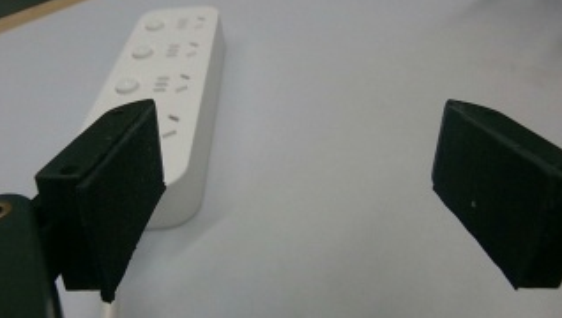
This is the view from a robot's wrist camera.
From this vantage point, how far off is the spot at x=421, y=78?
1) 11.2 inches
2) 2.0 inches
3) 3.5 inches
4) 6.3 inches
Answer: 1) 11.2 inches
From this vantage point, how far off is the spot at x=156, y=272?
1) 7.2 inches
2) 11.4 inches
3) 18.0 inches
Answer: 1) 7.2 inches
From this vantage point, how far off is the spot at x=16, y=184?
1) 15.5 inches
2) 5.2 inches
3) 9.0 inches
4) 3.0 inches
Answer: 3) 9.0 inches
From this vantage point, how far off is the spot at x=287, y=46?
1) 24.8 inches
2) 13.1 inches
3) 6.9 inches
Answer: 2) 13.1 inches
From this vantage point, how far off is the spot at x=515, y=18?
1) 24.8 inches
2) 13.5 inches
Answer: 2) 13.5 inches
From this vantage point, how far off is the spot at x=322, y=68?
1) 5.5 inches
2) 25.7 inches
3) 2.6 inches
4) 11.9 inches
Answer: 4) 11.9 inches
